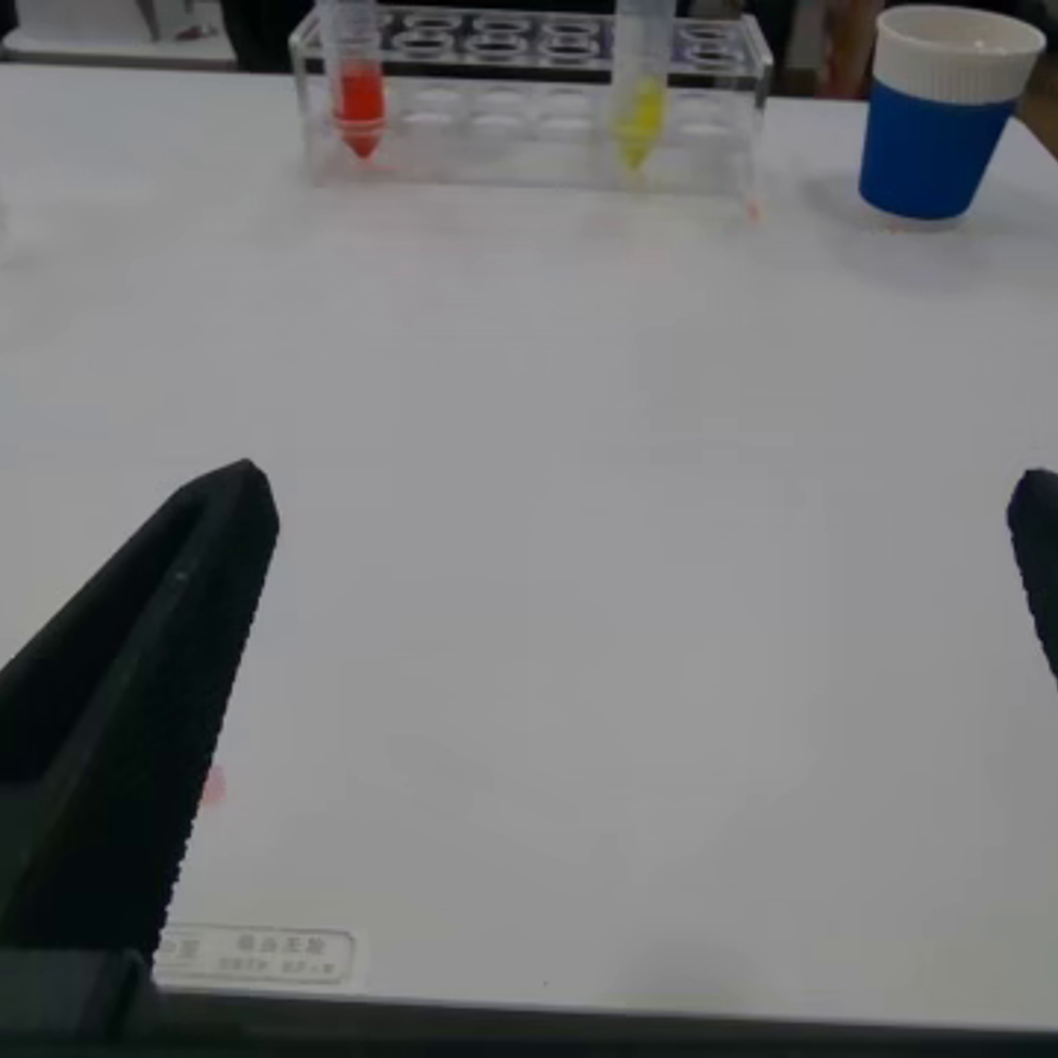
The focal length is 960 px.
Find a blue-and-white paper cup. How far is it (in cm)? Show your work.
Pixel: (953, 60)
Edges: (871, 107), (1005, 121)
Size in pixels = sqrt((1005 - 871)**2 + (121 - 107)**2) = 135 px
Real size ~ 6.3 cm
Distance = focal length * real size / size in pixels = 960 * 6.3 / 135 = 44.8 cm
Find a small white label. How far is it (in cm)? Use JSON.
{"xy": [210, 953], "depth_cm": 21.1}
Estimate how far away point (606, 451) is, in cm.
35.0
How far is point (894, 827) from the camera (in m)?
0.240
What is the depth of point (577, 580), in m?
0.302
